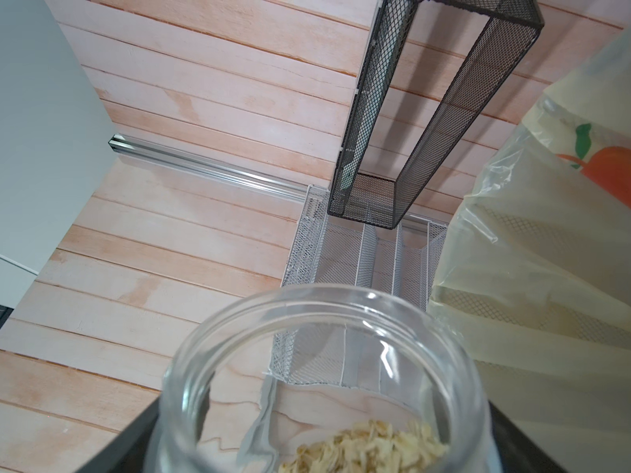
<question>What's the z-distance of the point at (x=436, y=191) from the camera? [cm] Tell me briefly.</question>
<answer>The point at (x=436, y=191) appears at a camera distance of 60 cm.</answer>
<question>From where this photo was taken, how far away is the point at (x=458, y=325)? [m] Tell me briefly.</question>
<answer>The distance between the lens and the point at (x=458, y=325) is 0.21 m.</answer>
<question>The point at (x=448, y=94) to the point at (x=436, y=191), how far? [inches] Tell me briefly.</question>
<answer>Going straight from the point at (x=448, y=94) to the point at (x=436, y=191) covers 10 in.</answer>
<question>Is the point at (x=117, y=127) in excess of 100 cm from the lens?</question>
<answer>no</answer>
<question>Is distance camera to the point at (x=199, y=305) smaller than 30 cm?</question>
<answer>no</answer>
